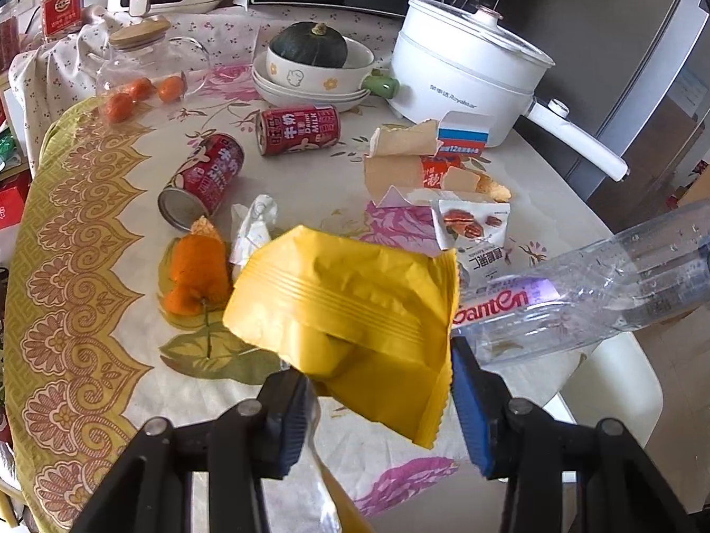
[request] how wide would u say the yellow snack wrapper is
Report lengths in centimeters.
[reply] 5.2 cm or so.
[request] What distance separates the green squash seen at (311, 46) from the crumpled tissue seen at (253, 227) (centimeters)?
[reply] Roughly 26.7 cm.
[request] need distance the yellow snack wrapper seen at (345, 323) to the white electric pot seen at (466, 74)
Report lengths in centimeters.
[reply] Best guess: 37.3 cm.
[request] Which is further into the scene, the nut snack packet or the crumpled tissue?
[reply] The nut snack packet is deeper.
